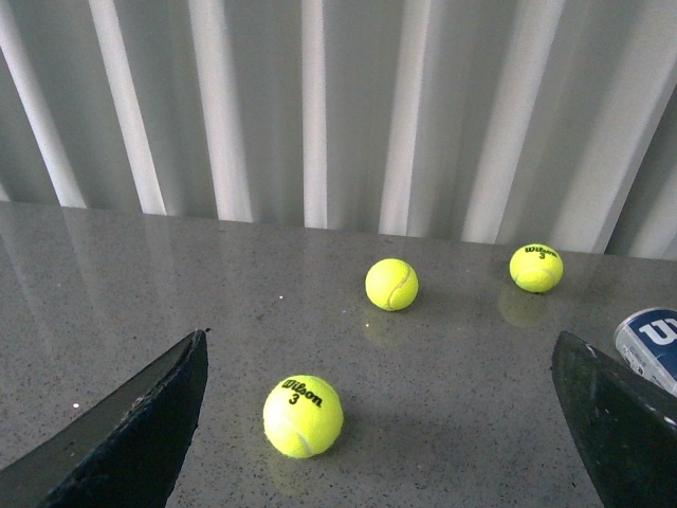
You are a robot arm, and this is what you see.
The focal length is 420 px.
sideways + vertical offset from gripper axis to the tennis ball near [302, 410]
Left: 0.038 meters and down: 0.206 meters
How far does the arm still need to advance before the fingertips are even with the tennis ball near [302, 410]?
0.157 meters
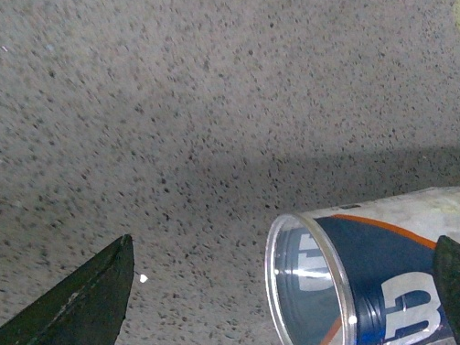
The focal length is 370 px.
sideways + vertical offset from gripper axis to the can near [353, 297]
Right: 0.031 meters and down: 0.038 meters
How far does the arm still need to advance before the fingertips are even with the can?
0.017 meters
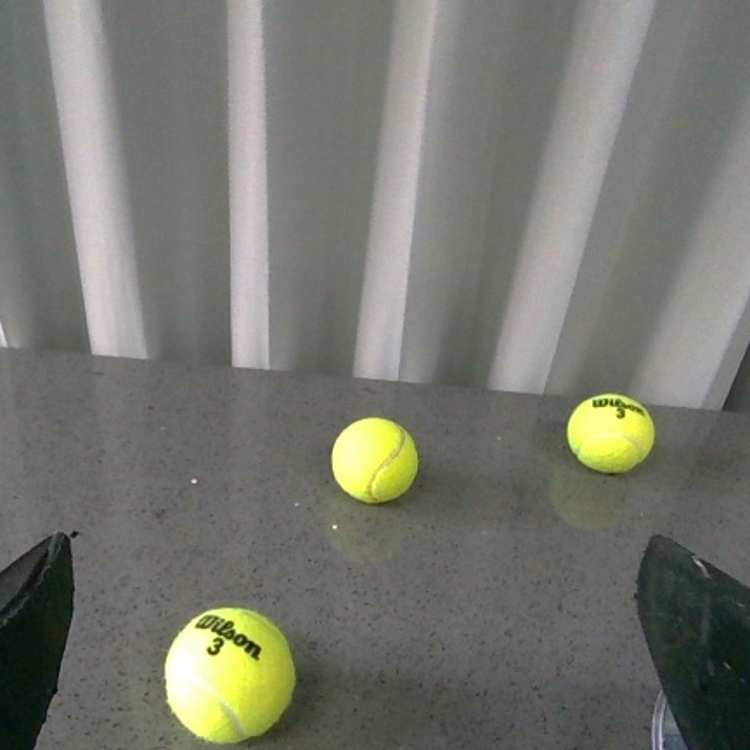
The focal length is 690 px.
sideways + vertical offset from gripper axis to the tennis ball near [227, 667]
Left: 0.038 meters and down: 0.208 meters
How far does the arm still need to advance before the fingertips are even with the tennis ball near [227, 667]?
0.157 meters
